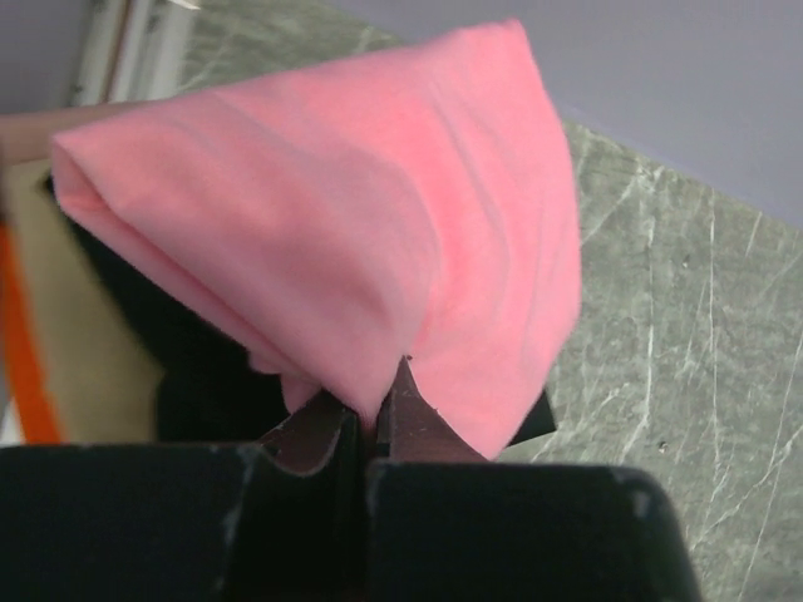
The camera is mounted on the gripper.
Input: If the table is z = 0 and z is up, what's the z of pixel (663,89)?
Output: Around 7.9 centimeters
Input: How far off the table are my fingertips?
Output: Around 20.0 centimeters
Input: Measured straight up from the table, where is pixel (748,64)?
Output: Around 13.3 centimeters
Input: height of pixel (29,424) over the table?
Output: Around 5.0 centimeters
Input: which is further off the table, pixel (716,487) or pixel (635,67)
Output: Pixel (635,67)
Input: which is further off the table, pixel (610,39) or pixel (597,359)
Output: Pixel (610,39)
